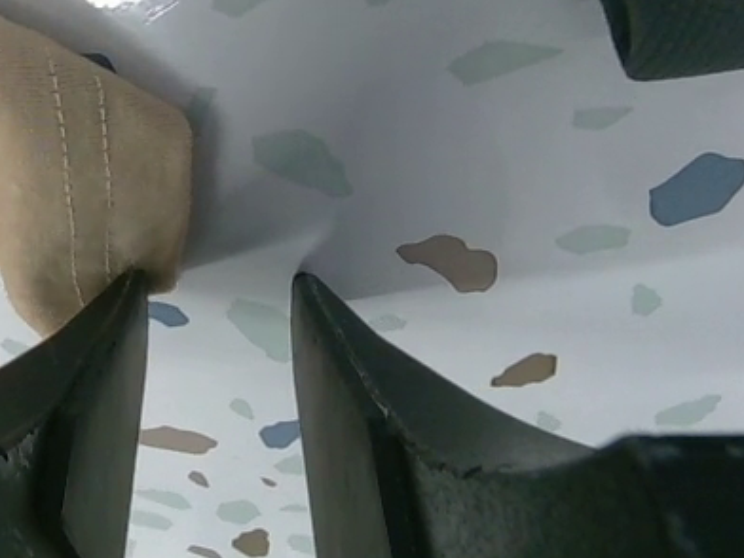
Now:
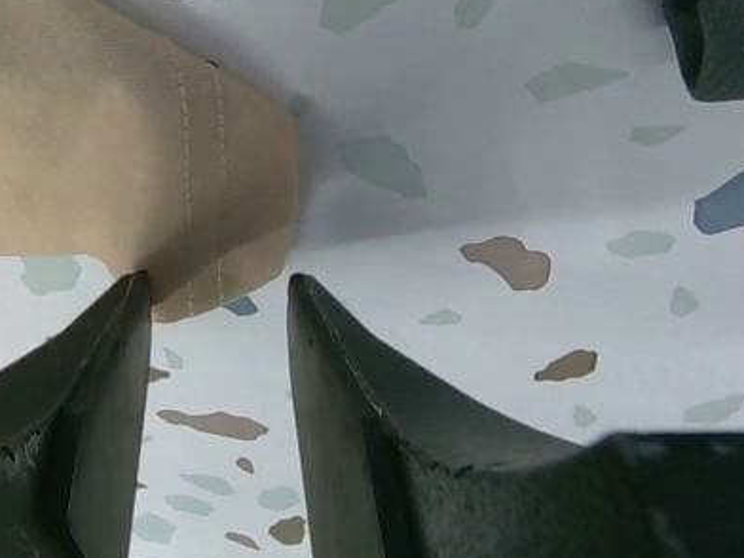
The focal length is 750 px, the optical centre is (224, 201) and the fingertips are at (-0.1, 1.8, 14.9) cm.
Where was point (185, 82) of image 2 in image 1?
[59, 88]
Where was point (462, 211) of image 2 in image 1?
[394, 209]
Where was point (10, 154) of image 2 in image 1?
out of view
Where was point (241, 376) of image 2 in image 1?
[184, 389]
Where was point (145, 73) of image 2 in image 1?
[11, 79]
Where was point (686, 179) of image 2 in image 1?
[637, 166]
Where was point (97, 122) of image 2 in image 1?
out of view
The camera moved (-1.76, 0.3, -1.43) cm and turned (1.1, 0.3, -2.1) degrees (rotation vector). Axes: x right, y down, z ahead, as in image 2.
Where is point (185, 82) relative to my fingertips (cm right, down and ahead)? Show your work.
In image 1: (59, 88)
Lens distortion: small
Without the rotation = (59, 88) rotated by (-1.1, -0.3, 2.1) degrees = (59, 97)
Shift in x = 59 - 185 = -126 px
Pixels from centre = 59 - 224 = -165 px
Depth = (focal length * move right - pixels from centre * move ahead) / shift = (750 * (-1.76) - (-165) * (-1.43)) / (-126) = (-1320 - 235.95) / (-126) = -1555.95 / (-126) = 12.3 cm
Right of the camera = (x - centre x) * depth / focal length = (185 - 224) * 12.3 / 750 = -0.6 cm
Down from the camera = (y - centre y) * depth / focal length = (82 - 201) * 12.3 / 750 = -2.0 cm
From the fingertips = (right, down, depth) - fingertips = (-0.6, -2.0, 12.3) - (-0.1, 1.8, 14.9) = (-0.5, -3.8, -2.6) cm
Between the fingers? no
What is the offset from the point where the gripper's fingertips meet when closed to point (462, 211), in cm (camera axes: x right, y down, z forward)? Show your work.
In image 1: (394, 209)
Lens distortion: small
Without the rotation = (394, 209) rotated by (-1.1, -0.3, 2.1) degrees = (389, 230)
Shift in x = 389 - 462 = -73 px
Pixels from centre = 389 - 224 = 165 px
Depth = (focal length * move right - pixels from centre * move ahead) / shift = (750 * (-1.76) - 165 * (-1.43)) / (-73) = (-1320 - (-235.95)) / (-73) = -1084.05 / (-73) = 14.8 cm
Right of the camera = (x - centre x) * depth / focal length = (462 - 224) * 14.8 / 750 = 4.7 cm
Down from the camera = (y - centre y) * depth / focal length = (211 - 201) * 14.8 / 750 = 0.2 cm
From the fingertips = (right, down, depth) - fingertips = (4.7, 0.2, 14.8) - (-0.1, 1.8, 14.9) = (4.8, -1.6, -0.1) cm
Between the fingers? maybe
